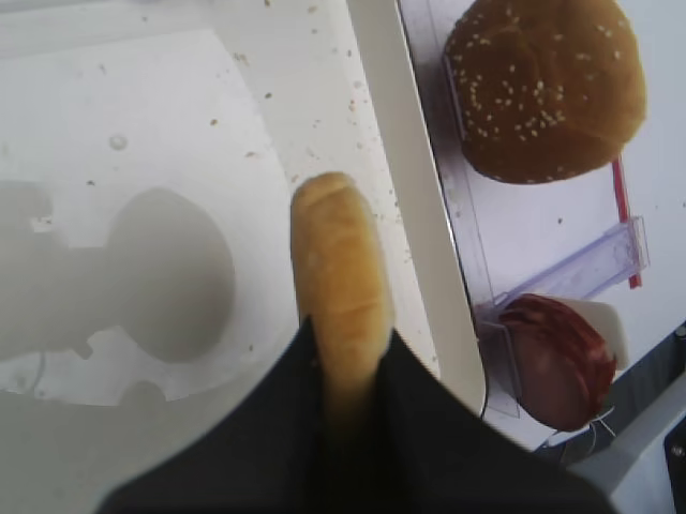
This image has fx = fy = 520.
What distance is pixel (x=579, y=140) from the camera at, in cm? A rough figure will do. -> Looks like 21 centimetres.
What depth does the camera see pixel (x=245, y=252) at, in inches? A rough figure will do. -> Close to 9 inches.
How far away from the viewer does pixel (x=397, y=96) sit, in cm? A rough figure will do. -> Around 24 centimetres.
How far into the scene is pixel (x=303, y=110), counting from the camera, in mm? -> 231 millimetres or so.
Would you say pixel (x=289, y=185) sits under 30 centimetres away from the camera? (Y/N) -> Y
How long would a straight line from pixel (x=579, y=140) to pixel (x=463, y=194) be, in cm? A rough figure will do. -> 6 centimetres or so.
